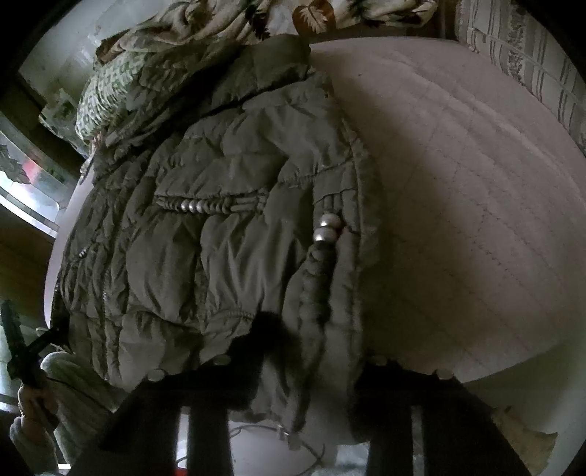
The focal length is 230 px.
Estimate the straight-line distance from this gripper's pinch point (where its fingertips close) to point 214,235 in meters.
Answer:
0.077

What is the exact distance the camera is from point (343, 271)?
10.1 cm

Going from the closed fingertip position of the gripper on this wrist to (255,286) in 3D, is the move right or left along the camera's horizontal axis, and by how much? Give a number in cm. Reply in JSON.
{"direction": "left", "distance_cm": 2.3}

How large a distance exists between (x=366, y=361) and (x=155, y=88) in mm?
379

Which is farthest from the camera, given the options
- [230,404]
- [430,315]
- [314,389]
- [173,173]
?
[173,173]

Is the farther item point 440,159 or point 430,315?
point 440,159

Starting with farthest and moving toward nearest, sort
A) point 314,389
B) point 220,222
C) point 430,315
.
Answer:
point 220,222 → point 430,315 → point 314,389

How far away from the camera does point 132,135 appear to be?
23.7 centimetres

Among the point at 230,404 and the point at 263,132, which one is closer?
the point at 230,404

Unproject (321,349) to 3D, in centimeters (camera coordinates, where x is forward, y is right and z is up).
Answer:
(9.3, 1.1, -4.0)

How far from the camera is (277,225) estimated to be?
0.406 feet

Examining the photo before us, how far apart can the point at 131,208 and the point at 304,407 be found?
244 millimetres

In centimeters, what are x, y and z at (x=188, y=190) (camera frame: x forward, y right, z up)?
(16.8, -9.1, 5.5)

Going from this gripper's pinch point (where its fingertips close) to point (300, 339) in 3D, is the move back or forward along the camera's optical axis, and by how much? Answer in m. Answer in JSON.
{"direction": "back", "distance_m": 0.031}

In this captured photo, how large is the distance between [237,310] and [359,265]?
0.237 feet

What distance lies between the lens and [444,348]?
0.109m

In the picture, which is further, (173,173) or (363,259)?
(173,173)

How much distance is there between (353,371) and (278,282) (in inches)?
2.19

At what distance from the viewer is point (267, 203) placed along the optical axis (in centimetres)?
13.8

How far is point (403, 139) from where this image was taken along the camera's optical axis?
174mm

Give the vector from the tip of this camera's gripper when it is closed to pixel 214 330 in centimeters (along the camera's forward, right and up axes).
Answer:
(0.2, -5.3, -1.0)

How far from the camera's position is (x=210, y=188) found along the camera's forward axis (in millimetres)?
160

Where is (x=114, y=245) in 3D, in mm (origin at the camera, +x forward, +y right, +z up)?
(199, -211, 14)

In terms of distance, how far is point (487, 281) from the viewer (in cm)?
11.3

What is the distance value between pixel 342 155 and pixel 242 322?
0.116m

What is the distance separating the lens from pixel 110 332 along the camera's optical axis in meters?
0.162

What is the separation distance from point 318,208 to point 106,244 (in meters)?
0.259
